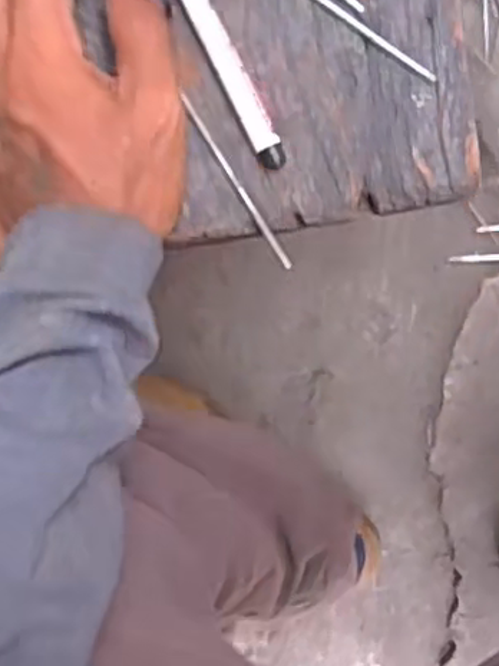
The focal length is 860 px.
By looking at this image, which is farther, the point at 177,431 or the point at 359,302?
the point at 359,302

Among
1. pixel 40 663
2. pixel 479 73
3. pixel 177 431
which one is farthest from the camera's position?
pixel 479 73

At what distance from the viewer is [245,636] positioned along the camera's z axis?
2.584 feet

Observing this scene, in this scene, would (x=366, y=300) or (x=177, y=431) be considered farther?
(x=366, y=300)

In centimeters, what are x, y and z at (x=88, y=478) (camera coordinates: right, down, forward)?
(-5.6, 5.3, 31.4)

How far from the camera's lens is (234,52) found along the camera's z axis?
1.226 ft

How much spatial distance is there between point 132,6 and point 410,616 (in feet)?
1.964

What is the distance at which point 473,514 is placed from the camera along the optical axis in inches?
29.38

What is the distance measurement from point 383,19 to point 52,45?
0.440 feet

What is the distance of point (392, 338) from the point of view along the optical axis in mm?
763

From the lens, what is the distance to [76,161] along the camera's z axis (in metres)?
0.342

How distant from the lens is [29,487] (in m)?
0.290

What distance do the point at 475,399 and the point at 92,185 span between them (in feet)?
1.608

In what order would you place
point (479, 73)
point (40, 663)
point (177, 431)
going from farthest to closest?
point (479, 73) → point (177, 431) → point (40, 663)

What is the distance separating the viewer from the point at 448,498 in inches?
29.56

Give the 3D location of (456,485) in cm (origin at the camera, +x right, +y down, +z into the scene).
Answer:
(18.7, 13.8, 74.9)

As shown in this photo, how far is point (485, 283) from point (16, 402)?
0.526 meters

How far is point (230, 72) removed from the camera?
0.374 m

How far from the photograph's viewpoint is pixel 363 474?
0.773m

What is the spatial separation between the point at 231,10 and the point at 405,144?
0.299ft

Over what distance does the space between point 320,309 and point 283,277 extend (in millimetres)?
43

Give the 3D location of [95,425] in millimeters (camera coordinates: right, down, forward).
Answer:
(-54, 34, 318)
